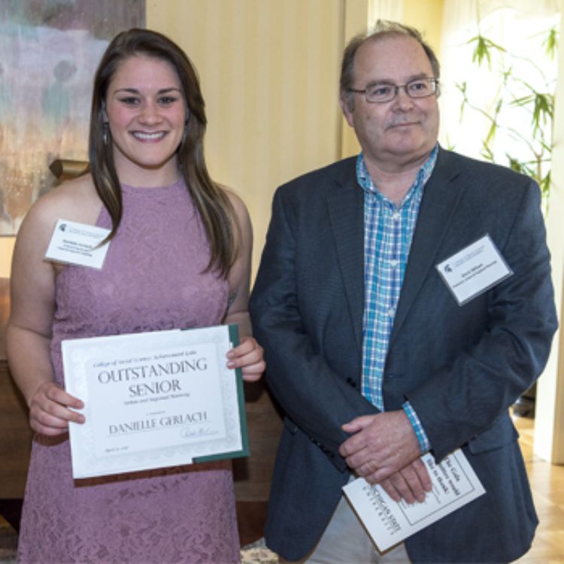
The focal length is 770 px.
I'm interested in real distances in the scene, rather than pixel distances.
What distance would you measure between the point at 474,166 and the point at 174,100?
771 millimetres

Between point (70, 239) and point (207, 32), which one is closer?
point (70, 239)

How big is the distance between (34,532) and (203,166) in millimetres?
1024

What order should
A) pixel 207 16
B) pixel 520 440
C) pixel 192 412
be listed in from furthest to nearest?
1. pixel 520 440
2. pixel 207 16
3. pixel 192 412

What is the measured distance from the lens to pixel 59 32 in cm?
432

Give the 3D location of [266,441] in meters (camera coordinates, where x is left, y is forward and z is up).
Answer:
(0.05, 2.41, -0.50)

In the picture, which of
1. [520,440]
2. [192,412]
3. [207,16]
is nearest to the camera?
[192,412]

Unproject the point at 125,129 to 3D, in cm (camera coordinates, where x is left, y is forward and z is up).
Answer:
(38, 186, 37)

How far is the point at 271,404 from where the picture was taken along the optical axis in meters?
2.40

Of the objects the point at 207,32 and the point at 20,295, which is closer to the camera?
the point at 20,295

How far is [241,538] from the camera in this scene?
297 cm

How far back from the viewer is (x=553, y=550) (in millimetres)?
3703

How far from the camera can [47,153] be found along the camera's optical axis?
4.43m

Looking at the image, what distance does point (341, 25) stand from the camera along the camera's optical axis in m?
4.44

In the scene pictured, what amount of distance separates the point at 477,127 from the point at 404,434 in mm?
5910

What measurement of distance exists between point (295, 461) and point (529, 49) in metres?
5.98

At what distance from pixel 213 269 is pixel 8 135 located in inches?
115

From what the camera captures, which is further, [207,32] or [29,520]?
[207,32]

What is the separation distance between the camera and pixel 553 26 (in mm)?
6711

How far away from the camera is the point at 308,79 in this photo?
446cm

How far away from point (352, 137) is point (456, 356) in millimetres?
2954

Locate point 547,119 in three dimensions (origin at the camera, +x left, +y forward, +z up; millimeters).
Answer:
(-2224, 6434, 1360)

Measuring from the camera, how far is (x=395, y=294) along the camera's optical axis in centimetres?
188
